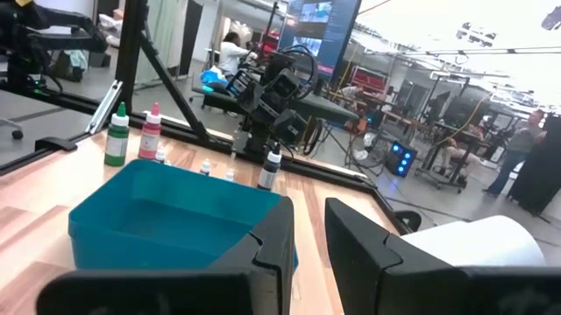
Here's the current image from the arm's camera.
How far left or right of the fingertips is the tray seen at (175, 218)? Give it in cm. left: 17.6 cm
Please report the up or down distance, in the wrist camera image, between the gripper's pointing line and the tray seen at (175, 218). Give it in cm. down: 18.7 cm
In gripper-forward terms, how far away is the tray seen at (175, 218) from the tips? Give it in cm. around 28.7 cm
